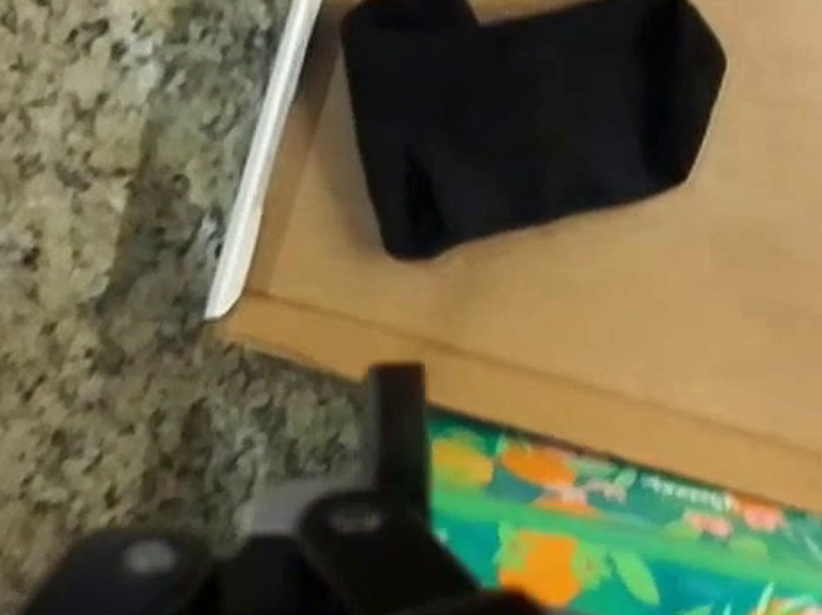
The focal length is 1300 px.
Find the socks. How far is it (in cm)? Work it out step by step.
Position in the image: (539, 118)
Edges: (355, 136), (723, 53)
Size in the image = √((723 - 355)² + (136 - 53)²) = 377 px
Real size ≈ 14.2 cm
Depth = focal length × real size / size in the image = 1300 × 14.2 / 377 = 49.0 cm
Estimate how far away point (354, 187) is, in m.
0.516
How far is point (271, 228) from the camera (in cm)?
51.7
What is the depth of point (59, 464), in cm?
55.5
